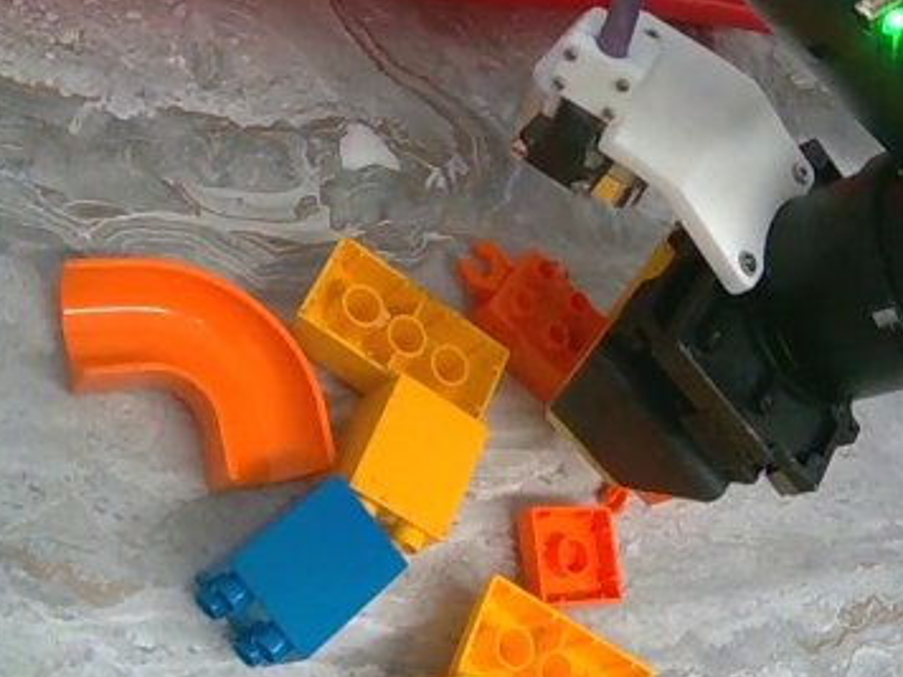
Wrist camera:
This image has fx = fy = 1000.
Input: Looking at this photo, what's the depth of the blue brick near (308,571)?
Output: 9.9 inches
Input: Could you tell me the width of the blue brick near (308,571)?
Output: 1.2 inches
